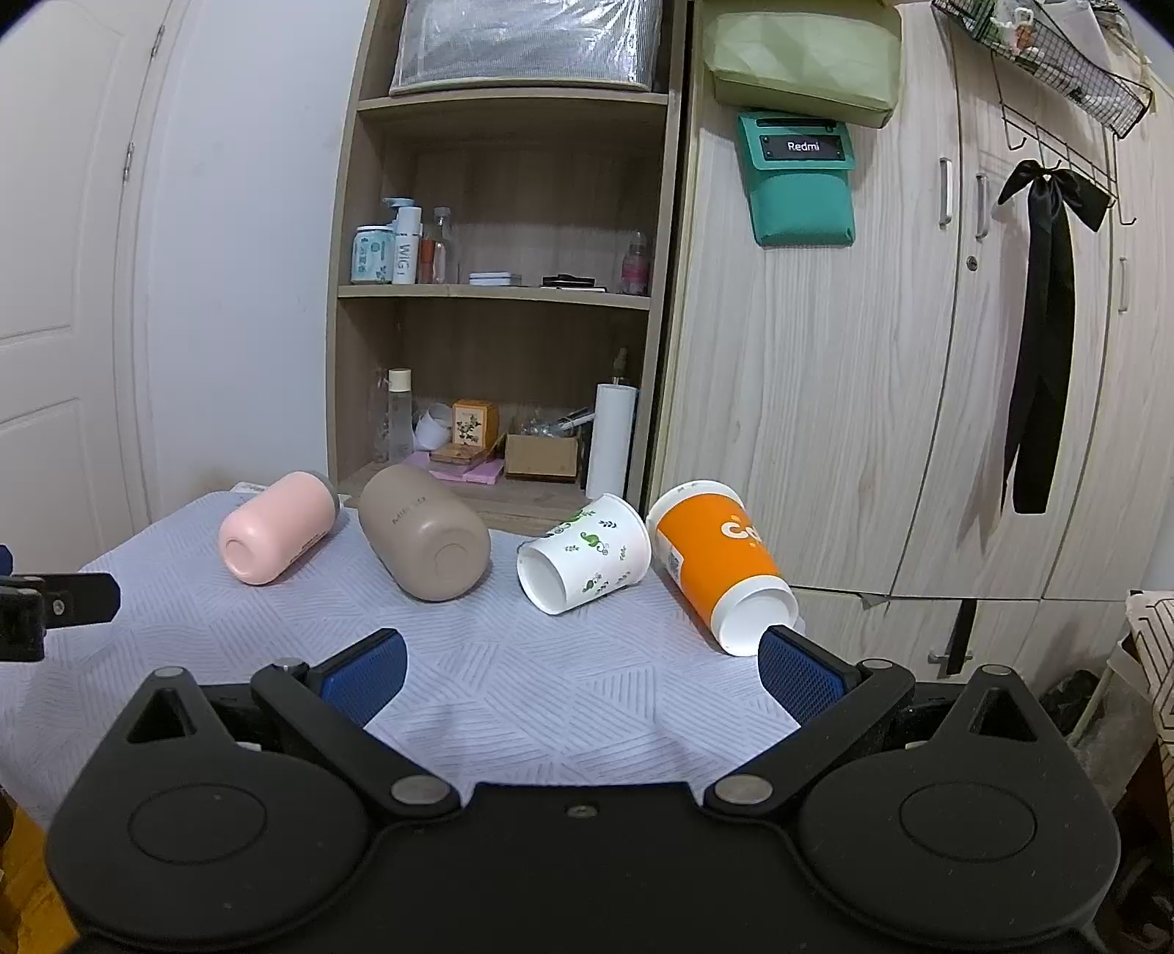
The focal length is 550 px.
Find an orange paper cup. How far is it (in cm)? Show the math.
Position in the image: (706, 541)
Opposite edges: (684, 592), (760, 537)
Apparent span = sqrt((760 - 684)^2 + (592 - 537)^2) = 94 px
Actual span: about 6.9 cm
Depth = focal length * actual span / apparent span = 550 * 6.9 / 94 = 40.4 cm
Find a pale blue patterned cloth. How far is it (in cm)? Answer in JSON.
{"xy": [617, 690], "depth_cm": 31.3}
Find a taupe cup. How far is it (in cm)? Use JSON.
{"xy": [425, 534], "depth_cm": 35.3}
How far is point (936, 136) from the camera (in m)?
0.498
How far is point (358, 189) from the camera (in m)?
0.691
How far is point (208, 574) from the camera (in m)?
0.363
